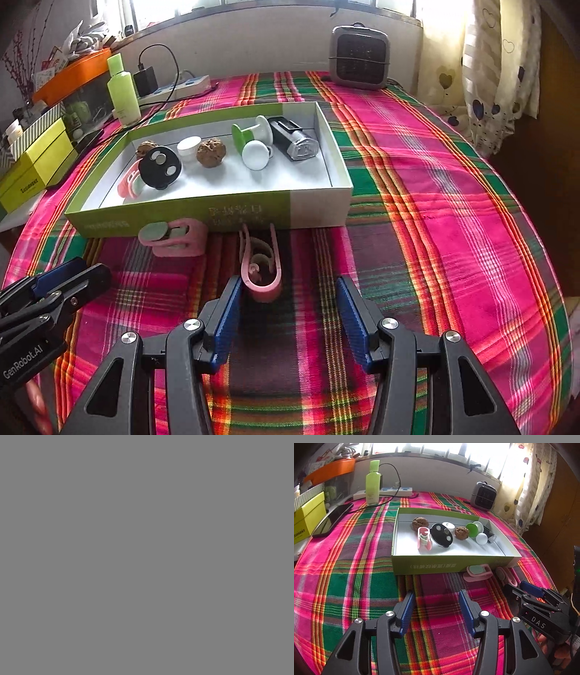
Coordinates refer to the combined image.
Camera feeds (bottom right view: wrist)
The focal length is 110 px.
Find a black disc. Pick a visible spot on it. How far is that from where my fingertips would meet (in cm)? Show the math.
Where the fingertips would meet: pixel (436, 593), depth ≈ 13.1 cm
Black disc: pixel (441, 535), depth ≈ 18.7 cm
Ahead = object depth - fingertip depth = 18.7 - 13.1 = 5.6 cm
Right of the fingertips ≈ 0.9 cm
Down from the fingertips ≈ -8.6 cm
Distance = sqrt(ahead^2 + right^2 + down^2) = sqrt(5.6^2 + 0.9^2 + (-8.6)^2) = 10.3 cm
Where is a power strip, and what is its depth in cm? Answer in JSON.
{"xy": [383, 492], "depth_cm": 31.9}
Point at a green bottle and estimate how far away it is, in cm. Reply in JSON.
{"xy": [372, 483], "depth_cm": 21.8}
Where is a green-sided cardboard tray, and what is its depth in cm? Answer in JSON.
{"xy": [454, 566], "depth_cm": 14.7}
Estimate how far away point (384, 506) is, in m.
0.267
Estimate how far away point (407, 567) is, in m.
0.128
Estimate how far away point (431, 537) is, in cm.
18.1
